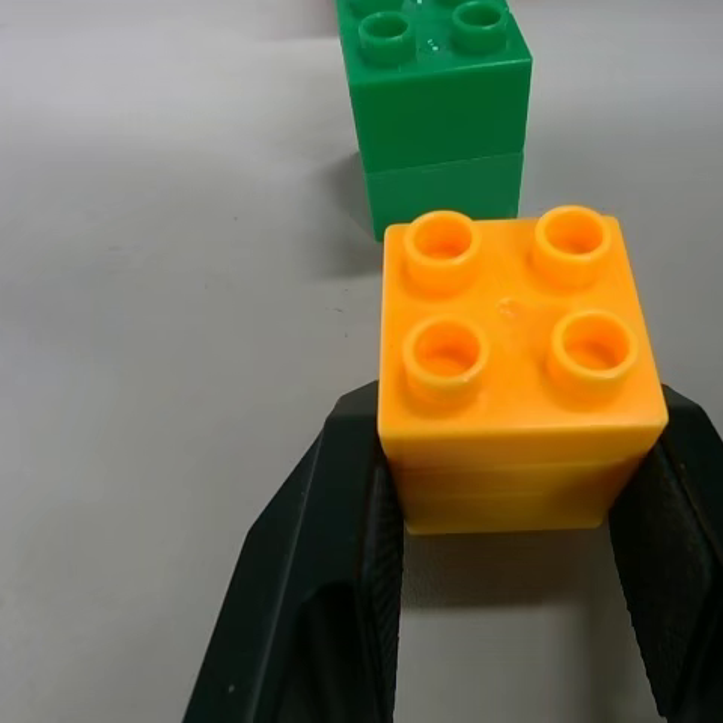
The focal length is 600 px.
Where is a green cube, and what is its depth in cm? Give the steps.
Position in the image: (437, 106)
Endpoints: (349, 87), (531, 62)
Size in pixels = √((531 − 349)² + (87 − 62)²) = 184 px
Real size ≈ 3.0 cm
Depth = focal length × real size / size in pixels = 600 × 3.0 / 184 = 9.8 cm
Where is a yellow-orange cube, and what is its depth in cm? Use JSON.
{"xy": [515, 369], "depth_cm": 7.0}
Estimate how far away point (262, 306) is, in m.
0.113
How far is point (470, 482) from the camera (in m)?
0.077
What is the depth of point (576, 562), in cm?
8.3
